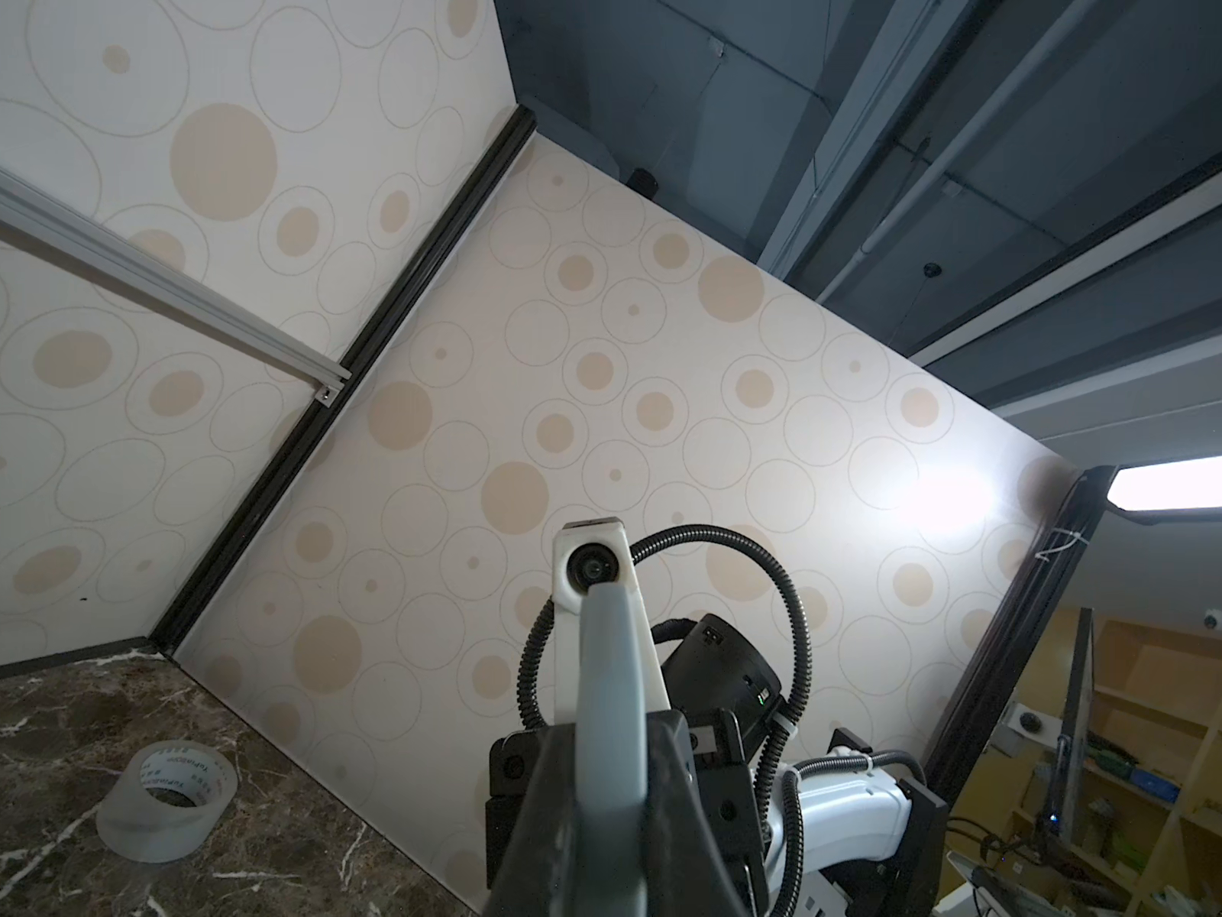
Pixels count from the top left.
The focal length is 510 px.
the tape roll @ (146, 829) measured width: 9 cm
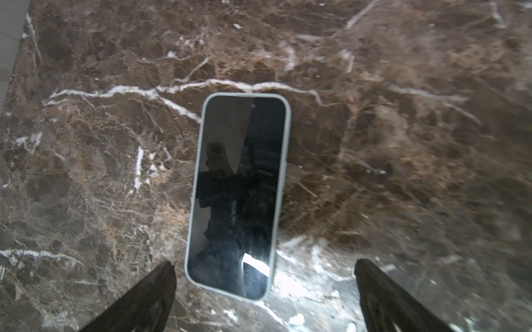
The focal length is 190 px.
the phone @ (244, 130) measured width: 8 cm
